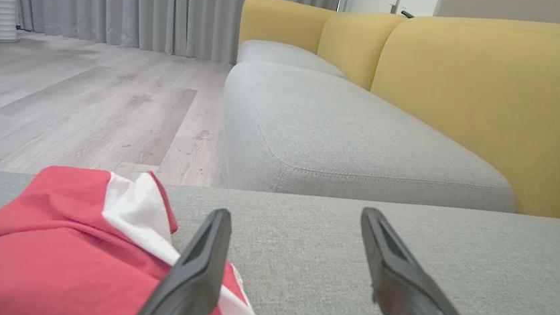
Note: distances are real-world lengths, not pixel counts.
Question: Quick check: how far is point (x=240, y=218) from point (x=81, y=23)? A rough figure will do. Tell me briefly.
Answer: Around 12 ft.

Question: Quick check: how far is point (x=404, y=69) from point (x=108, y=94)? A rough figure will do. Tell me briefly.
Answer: Around 5 ft.

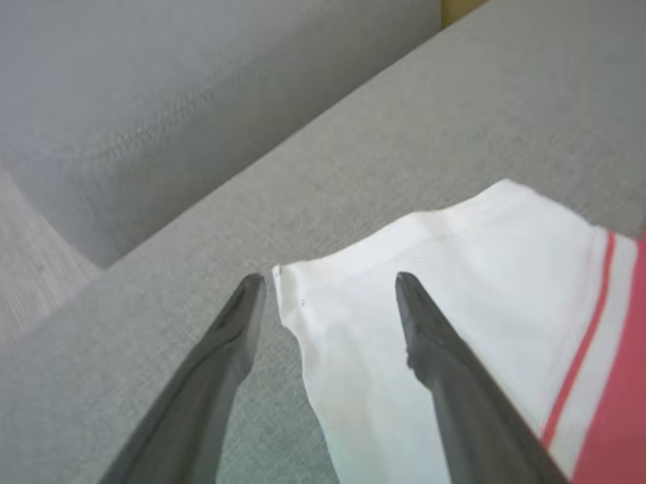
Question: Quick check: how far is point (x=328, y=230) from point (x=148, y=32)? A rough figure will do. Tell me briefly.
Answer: Around 1 ft.

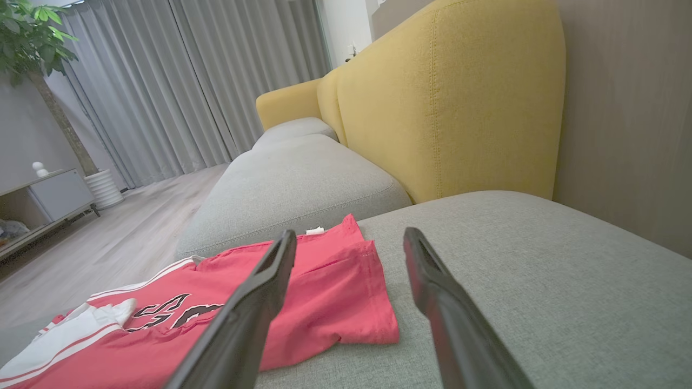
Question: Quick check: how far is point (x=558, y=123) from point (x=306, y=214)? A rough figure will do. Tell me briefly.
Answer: Around 2 ft.

